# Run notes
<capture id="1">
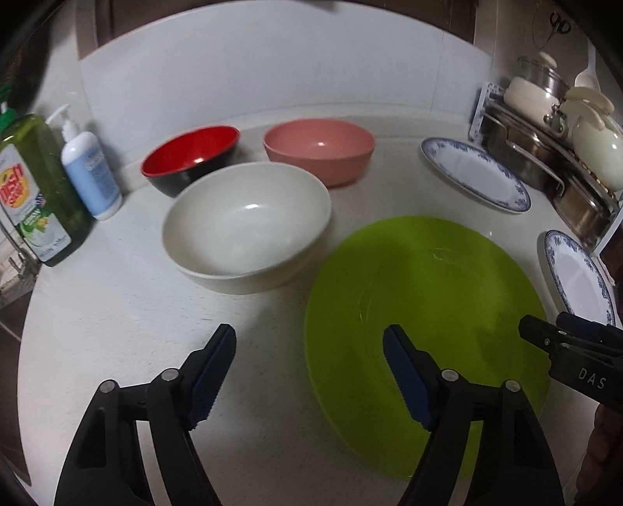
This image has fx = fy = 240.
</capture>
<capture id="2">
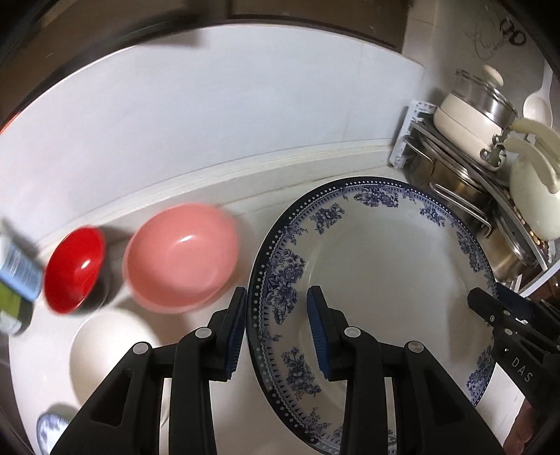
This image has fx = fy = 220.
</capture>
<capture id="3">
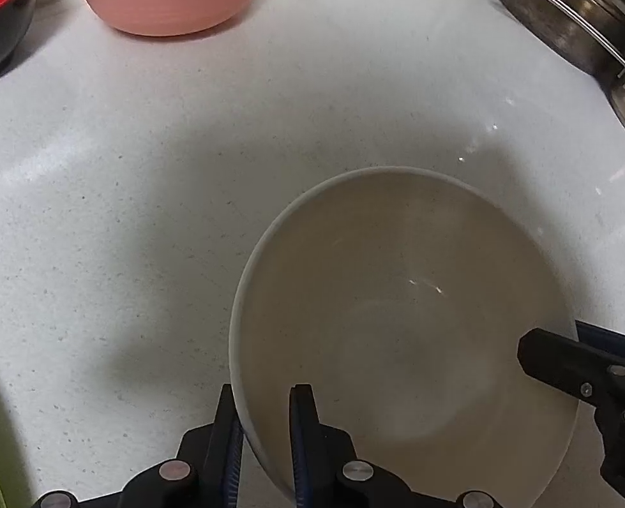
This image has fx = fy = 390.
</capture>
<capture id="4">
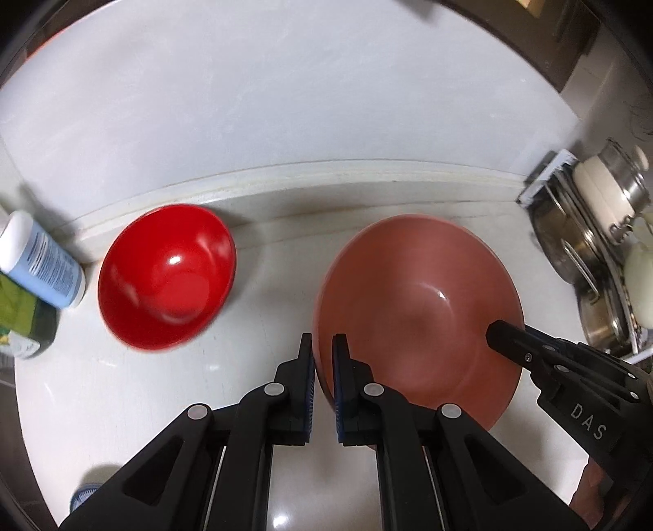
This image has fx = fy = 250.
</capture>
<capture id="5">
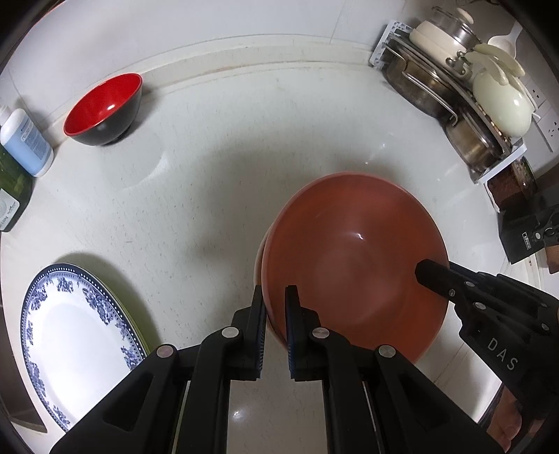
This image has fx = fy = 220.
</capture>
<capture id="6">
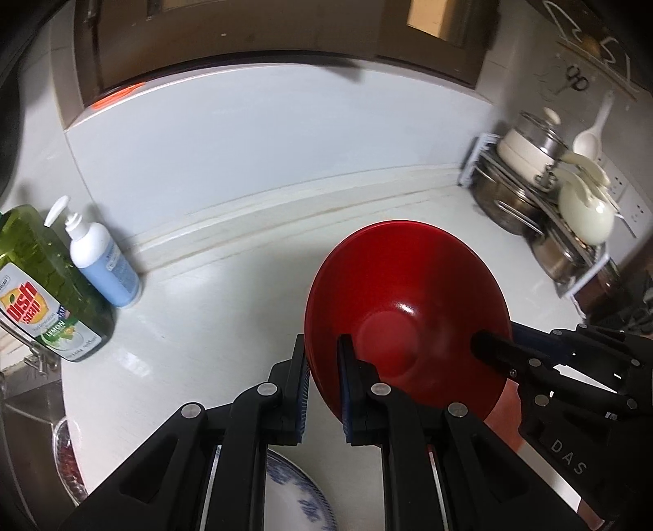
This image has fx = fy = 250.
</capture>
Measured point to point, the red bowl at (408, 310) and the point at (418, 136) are 37.1 centimetres apart.
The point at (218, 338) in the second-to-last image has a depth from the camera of 7.1 centimetres.
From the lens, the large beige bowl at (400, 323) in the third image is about 16.2 centimetres away.
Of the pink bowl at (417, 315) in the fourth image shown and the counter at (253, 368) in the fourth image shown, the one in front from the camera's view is the pink bowl.
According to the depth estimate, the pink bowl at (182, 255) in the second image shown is 23.0 centimetres from the camera.
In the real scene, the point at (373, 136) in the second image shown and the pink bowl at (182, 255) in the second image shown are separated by 37.2 centimetres, point to point.
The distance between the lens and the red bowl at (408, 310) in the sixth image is 15.9 centimetres.
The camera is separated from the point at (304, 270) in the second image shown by 12.4 centimetres.
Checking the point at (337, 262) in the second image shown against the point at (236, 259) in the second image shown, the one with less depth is the point at (337, 262) in the second image shown.
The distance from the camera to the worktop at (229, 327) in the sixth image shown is 28.0 centimetres.
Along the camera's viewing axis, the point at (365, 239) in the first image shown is 18.4 centimetres out.
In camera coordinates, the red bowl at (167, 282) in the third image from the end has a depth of 19.9 centimetres.
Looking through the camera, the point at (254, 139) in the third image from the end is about 18.7 centimetres away.
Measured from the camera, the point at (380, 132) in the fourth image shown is 21.2 centimetres away.
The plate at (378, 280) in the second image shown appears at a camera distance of 12.7 centimetres.
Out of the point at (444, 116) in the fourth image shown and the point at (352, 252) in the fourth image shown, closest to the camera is the point at (352, 252) in the fourth image shown.
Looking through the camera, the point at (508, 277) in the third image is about 14.3 centimetres away.
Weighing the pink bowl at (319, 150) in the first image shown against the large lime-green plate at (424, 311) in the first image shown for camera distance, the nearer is the large lime-green plate.
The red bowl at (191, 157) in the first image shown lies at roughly 25.8 centimetres from the camera.
